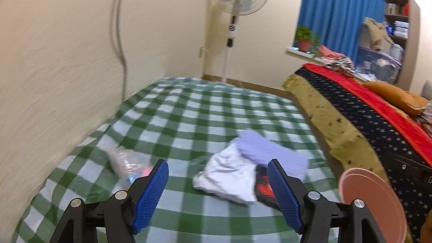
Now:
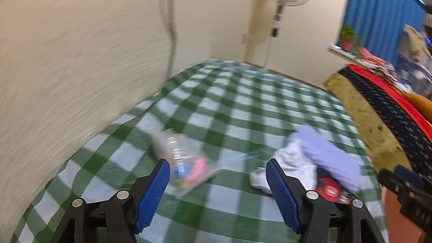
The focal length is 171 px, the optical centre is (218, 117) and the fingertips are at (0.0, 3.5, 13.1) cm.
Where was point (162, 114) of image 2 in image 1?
[117, 134]
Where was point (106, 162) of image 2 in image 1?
[75, 177]
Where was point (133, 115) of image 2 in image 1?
[94, 137]
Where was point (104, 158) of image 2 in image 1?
[73, 174]
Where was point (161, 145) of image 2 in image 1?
[116, 160]
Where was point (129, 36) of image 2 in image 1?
[84, 69]
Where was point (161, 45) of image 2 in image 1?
[113, 72]
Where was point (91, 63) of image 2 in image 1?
[56, 97]
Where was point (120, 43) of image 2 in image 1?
[77, 77]
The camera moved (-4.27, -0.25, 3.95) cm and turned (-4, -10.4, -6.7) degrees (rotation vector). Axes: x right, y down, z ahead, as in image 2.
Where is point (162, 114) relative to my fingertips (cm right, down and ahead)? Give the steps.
In image 1: (117, 134)
Lens distortion: too large to triangulate
Estimated depth ≈ 24.4 cm
Right of the camera ≈ -8.4 cm
Down from the camera ≈ -0.4 cm
From the fingertips = (right, down, depth) − fingertips = (-8.4, -0.4, 24.4) − (0.0, 3.5, 13.1) = (-8.4, -3.9, 11.3) cm
Between the fingers? no
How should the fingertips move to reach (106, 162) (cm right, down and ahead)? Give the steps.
In image 1: (75, 177)
Lens distortion: too large to triangulate
Estimated depth ≈ 15.2 cm
Right of the camera ≈ -12.1 cm
Down from the camera ≈ 4.8 cm
From the fingertips = (right, down, depth) − fingertips = (-12.1, 4.8, 15.2) − (0.0, 3.5, 13.1) = (-12.1, 1.3, 2.1) cm
Between the fingers? no
